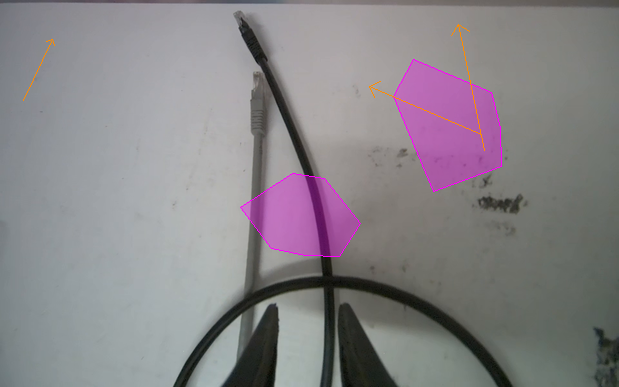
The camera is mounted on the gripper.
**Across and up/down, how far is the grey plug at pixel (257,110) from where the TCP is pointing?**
left by 0.034 metres, up by 0.065 metres

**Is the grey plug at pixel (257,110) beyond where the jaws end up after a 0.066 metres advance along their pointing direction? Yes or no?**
yes

